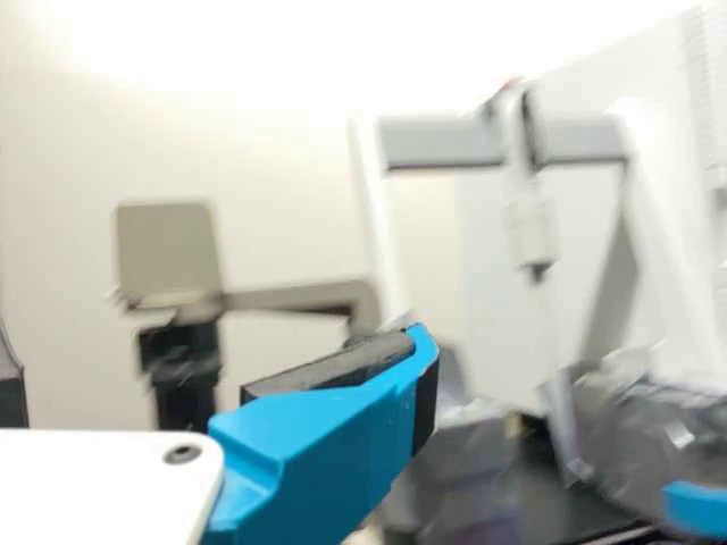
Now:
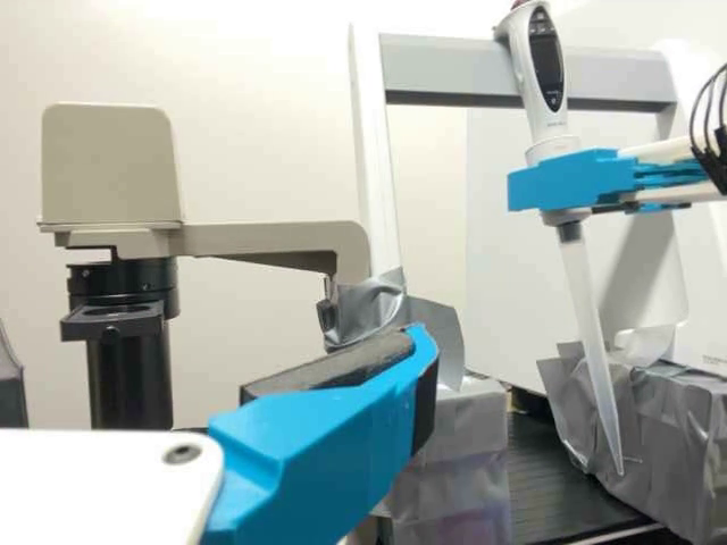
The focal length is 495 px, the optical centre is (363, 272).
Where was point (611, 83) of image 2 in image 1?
[575, 144]
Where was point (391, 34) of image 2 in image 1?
[386, 117]
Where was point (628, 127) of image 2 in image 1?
[596, 175]
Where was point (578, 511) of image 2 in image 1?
[580, 520]
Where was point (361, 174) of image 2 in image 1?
[369, 236]
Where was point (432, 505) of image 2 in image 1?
[449, 519]
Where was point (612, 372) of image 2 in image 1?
[599, 393]
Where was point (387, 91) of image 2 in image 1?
[387, 164]
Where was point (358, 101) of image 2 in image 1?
[363, 175]
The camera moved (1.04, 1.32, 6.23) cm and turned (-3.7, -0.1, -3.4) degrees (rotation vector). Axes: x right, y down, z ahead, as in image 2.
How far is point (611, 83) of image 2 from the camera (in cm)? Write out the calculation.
In image 1: (575, 144)
Lens distortion: small
Corrected for the turn = (575, 144) rotated by (3.7, 0.1, 3.4) degrees = (588, 122)
Disparity in y = 122 − 83 = 39 px
Pixels from centre = 122 − 272 = -150 px
Depth = (focal length × move down − pixels from centre × move ahead) ÷ disparity = (495 × 1.32 − (-150) × 6.23) ÷ 39 = (653.4 − (-934.5)) ÷ 39 = 1587.9 ÷ 39 = 40.7 cm
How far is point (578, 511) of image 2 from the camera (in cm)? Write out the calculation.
In image 1: (580, 520)
Lens distortion: small
Corrected for the turn = (580, 520) rotated by (3.7, 0.1, 3.4) degrees = (561, 493)
Disparity in y = 493 − 511 = -18 px
Pixels from centre = 493 − 272 = 221 px
Depth = (focal length × move down − pixels from centre × move ahead) ÷ disparity = (495 × 1.32 − 221 × 6.23) ÷ (-18) = (653.4 − 1376.83) ÷ (-18) = -723.43 ÷ (-18) = 40.2 cm
